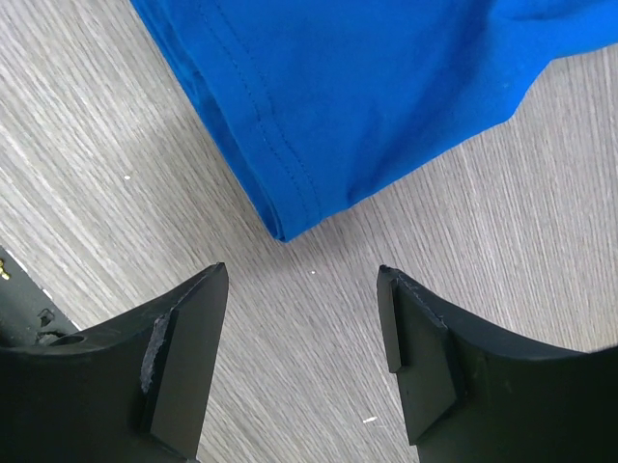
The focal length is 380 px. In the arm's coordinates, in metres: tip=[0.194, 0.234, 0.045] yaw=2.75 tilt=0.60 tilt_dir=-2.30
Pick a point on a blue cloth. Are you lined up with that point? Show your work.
Blue cloth: at (324, 98)
Going straight down, the gripper lands at: (289, 247)
Gap right in the image: about 0.013 m
Gap up in the image: about 0.067 m
Image right, in the arm's axes = (cos(yaw), sin(yaw)) = (cos(2.75), sin(2.75)) = (-0.924, 0.382)
Image up, in the arm's axes = (-sin(yaw), cos(yaw)) = (-0.382, -0.924)
Move = gap right * image right + gap up * image up = 0.013 * (-0.924, 0.382) + 0.067 * (-0.382, -0.924) = (-0.038, -0.057) m
New position = tip + move = (0.194, 0.234) + (-0.038, -0.057) = (0.156, 0.177) m
Distance to move = sqrt((-0.038)^2 + (-0.057)^2) = 0.069 m
Lined up (within 0.02 m)? 0.069 >= 0.02, so no
